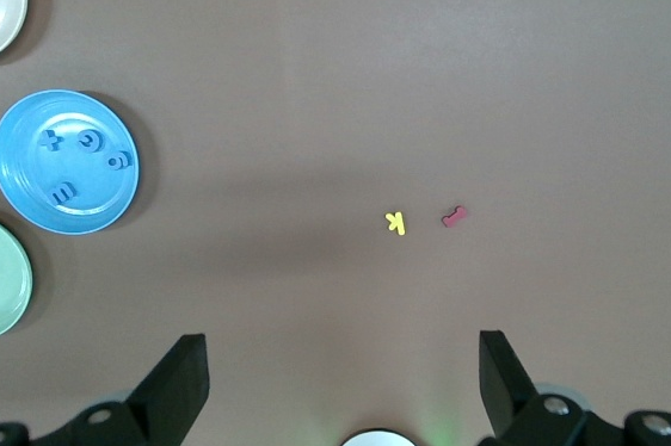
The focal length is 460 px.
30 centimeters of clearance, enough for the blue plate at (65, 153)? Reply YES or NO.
YES.

